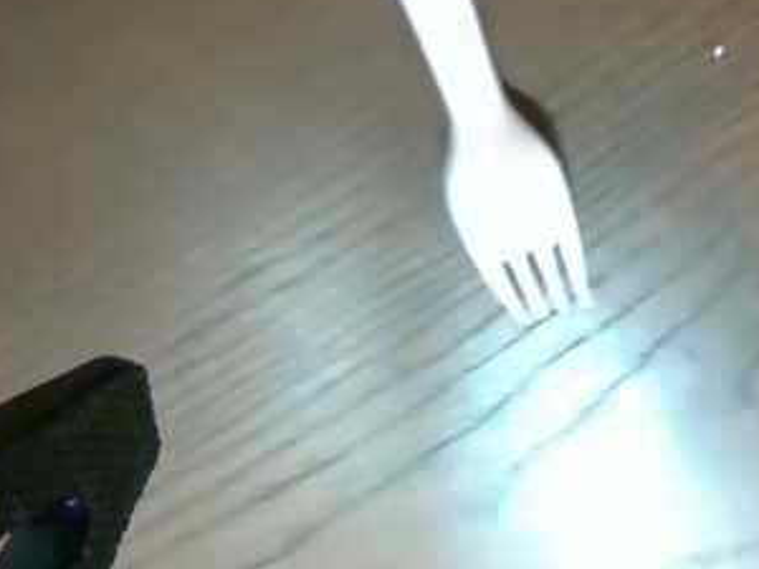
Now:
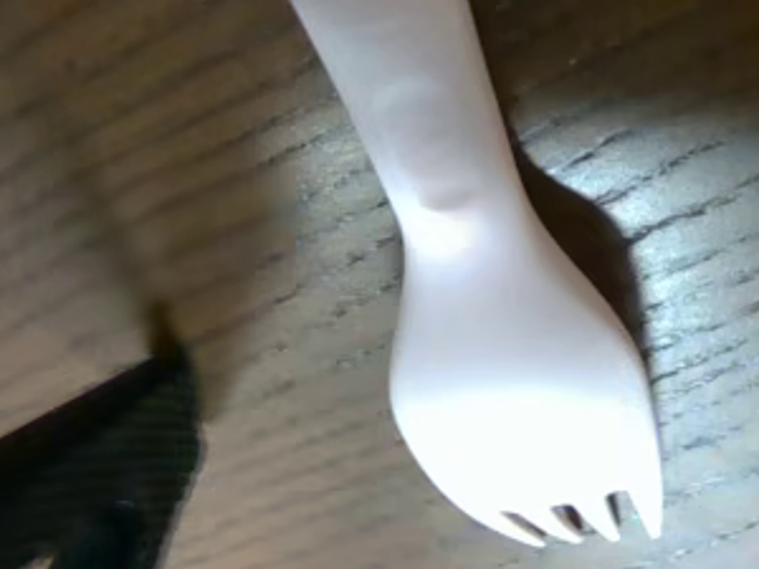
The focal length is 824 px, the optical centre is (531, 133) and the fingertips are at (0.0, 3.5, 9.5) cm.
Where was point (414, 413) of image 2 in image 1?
[458, 192]
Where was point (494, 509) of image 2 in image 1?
[498, 261]
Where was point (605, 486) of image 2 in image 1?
[551, 241]
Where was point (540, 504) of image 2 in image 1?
[520, 253]
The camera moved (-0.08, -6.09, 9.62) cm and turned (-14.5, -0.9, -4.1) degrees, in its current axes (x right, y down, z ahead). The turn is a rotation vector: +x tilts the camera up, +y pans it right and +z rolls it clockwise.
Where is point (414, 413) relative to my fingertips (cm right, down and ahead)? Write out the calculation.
Same point in image 1: (458, 192)
Lens distortion: small
Corrected for the turn = (458, 192) rotated by (14.5, 0.9, 4.1) degrees = (474, -23)
Parallax in y = -23 - 413 = -436 px
Pixels from centre = -23 - 133 = -156 px
Depth = (focal length * move down - pixels from centre * move ahead) / parallax = (824 * (-6.09) - (-156) * 9.62) / (-436) = (-5018.16 - (-1500.72)) / (-436) = -3517.44 / (-436) = 8.1 cm
Right of the camera = (x - centre x) * depth / focal length = (414 - 531) * 8.1 / 824 = -1.2 cm
Down from the camera = (y - centre y) * depth / focal length = (413 - 133) * 8.1 / 824 = 2.8 cm
From the fingertips = (right, down, depth) - fingertips = (-1.2, 2.8, 8.1) - (0.0, 3.5, 9.5) = (-1.2, -0.7, -1.4) cm
Is that point where the fingertips would close? maybe
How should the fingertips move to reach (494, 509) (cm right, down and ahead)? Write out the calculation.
Same point in image 1: (498, 261)
Lens distortion: small
Corrected for the turn = (498, 261) rotated by (14.5, 0.9, 4.1) degrees = (510, 49)
Parallax in y = 49 - 509 = -460 px
Pixels from centre = 49 - 133 = -84 px
Depth = (focal length * move down - pixels from centre * move ahead) / parallax = (824 * (-6.09) - (-84) * 9.62) / (-460) = (-5018.16 - (-808.08)) / (-460) = -4210.08 / (-460) = 9.2 cm
Right of the camera = (x - centre x) * depth / focal length = (494 - 531) * 9.2 / 824 = -0.4 cm
Down from the camera = (y - centre y) * depth / focal length = (509 - 133) * 9.2 / 824 = 4.2 cm
From the fingertips = (right, down, depth) - fingertips = (-0.4, 4.2, 9.2) - (0.0, 3.5, 9.5) = (-0.4, 0.7, -0.3) cm
Is that point where the fingertips would close? yes
